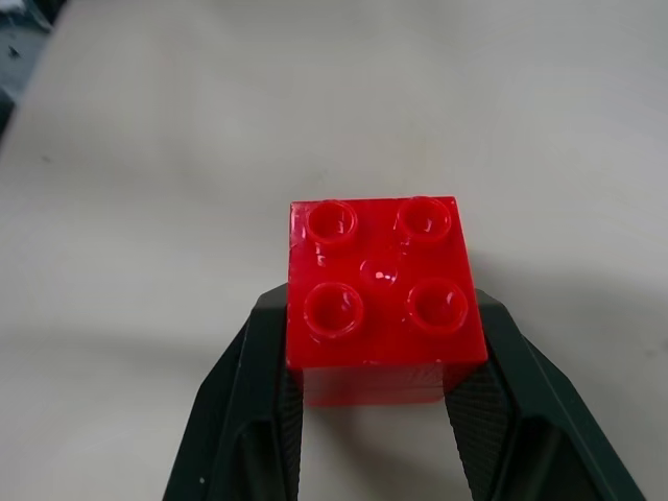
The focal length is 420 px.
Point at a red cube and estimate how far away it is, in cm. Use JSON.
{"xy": [386, 328], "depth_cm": 6.6}
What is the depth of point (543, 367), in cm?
6.6
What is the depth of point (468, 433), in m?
0.075
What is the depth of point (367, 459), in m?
0.087
